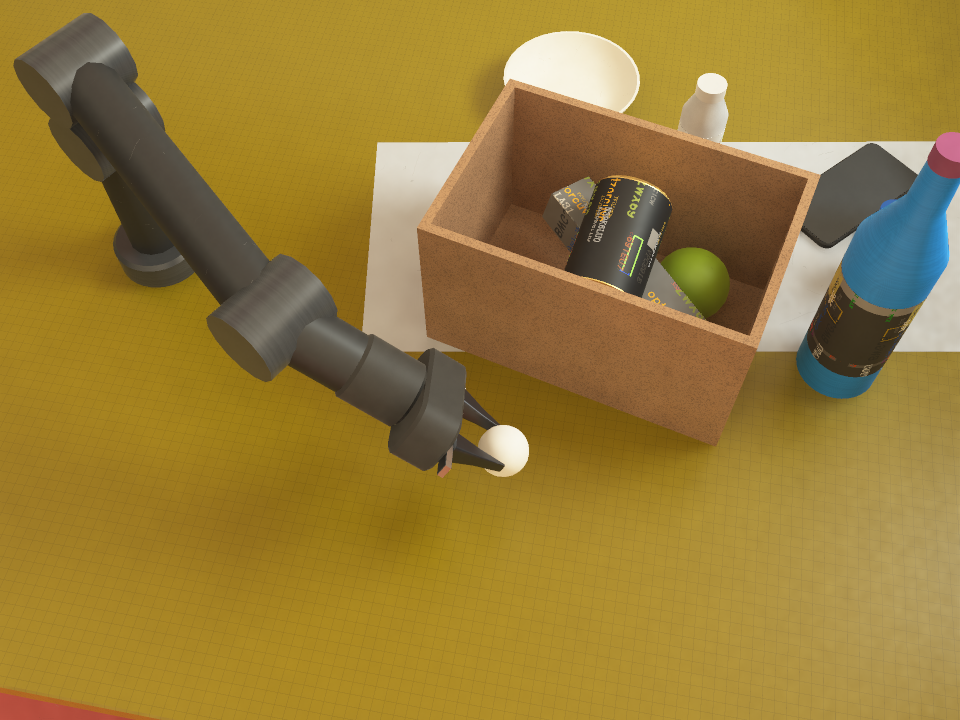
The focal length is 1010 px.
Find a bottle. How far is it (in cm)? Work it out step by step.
Position in the image: (882, 281)
Edge pixels: (852, 239), (931, 289)
Span in the image = √((931 − 852)² + (289 − 239)²) = 93 px
Actual span ≈ 7.5 cm
Depth = focal length × actual span ÷ span in the image = 1010 × 7.5 ÷ 93 = 81.5 cm
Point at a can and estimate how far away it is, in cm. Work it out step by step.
Position in the image: (620, 233)
Edge pixels: (583, 218), (659, 244)
Span in the image = √((659 − 583)² + (244 − 218)²) = 80 px
Actual span ≈ 7.1 cm
Depth = focal length × actual span ÷ span in the image = 1010 × 7.1 ÷ 80 = 89.6 cm
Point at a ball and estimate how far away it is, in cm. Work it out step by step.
Position in the image: (505, 448)
Edge pixels: (497, 426), (511, 475)
Span in the image = √((511 − 497)² + (475 − 426)²) = 51 px
Actual span ≈ 4.1 cm
Depth = focal length × actual span ÷ span in the image = 1010 × 4.1 ÷ 51 = 81.2 cm
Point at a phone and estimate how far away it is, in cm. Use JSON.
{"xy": [854, 193], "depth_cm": 109.1}
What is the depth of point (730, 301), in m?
1.023
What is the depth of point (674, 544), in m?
0.889
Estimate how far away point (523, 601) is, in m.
0.862
